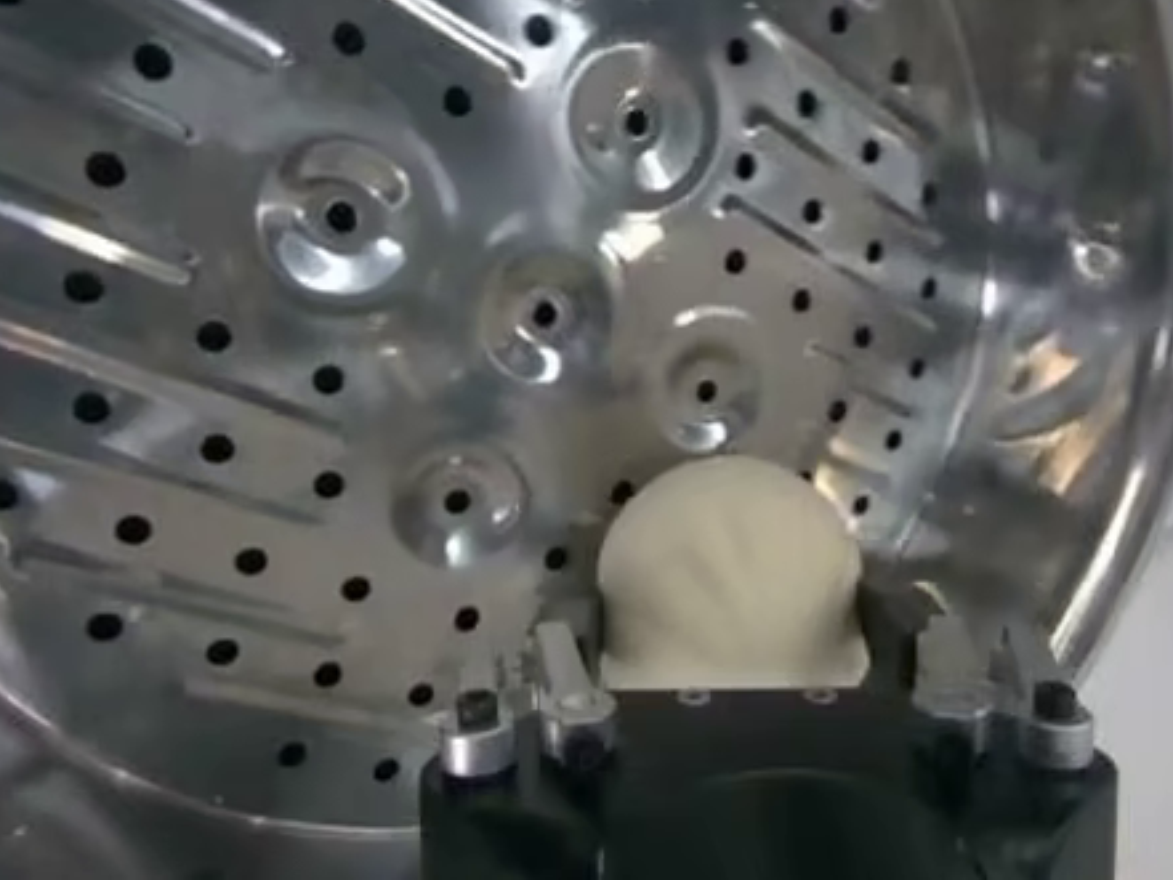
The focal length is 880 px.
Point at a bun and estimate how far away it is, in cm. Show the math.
Position in the image: (724, 580)
Edges: (597, 572), (860, 572)
Apparent size = 860 - 597 = 263 px
True size: about 6.9 cm
Distance from the camera = focal length * true size / apparent size = 880 * 6.9 / 263 = 23.1 cm
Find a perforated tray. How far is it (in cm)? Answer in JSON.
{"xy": [373, 301], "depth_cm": 19.8}
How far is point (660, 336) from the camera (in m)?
0.230
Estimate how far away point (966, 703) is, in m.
0.161
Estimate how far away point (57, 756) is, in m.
0.190
